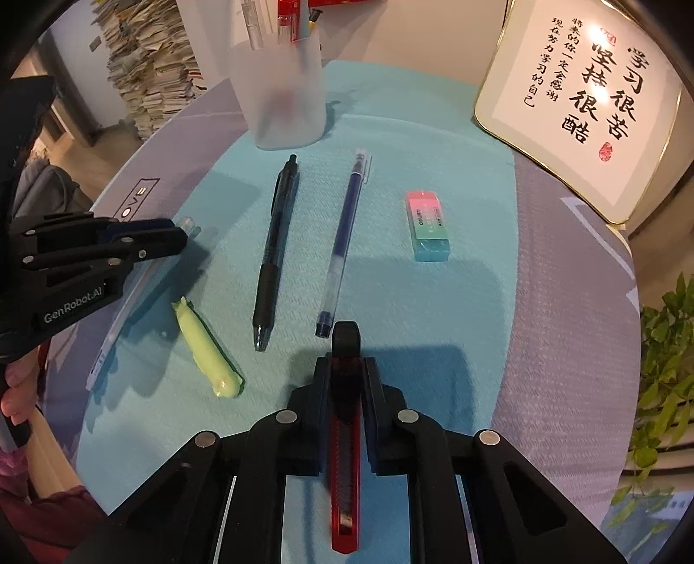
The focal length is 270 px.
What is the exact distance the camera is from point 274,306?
0.14 meters

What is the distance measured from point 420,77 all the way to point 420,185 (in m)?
0.23

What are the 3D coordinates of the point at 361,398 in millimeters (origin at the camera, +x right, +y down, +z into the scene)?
(7, 43, 108)

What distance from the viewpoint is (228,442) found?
6.9cm

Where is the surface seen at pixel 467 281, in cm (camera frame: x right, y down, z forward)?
(7.0, -0.8, 14.1)

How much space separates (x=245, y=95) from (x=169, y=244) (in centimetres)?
12.3

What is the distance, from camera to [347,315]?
0.14m

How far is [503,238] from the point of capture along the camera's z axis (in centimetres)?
15.2

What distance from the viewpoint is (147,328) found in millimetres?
140

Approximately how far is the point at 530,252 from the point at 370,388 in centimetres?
14.3

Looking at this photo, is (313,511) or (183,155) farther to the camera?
(183,155)

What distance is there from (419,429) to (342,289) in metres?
0.09

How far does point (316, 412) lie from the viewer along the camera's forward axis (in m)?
0.08

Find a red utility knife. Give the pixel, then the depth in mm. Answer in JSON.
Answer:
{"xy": [345, 456], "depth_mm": 108}

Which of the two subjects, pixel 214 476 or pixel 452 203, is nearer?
pixel 214 476

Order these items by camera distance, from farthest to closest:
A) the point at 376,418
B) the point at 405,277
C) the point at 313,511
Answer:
the point at 405,277 > the point at 313,511 > the point at 376,418

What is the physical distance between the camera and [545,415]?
4.24 inches

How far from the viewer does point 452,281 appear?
0.14 m
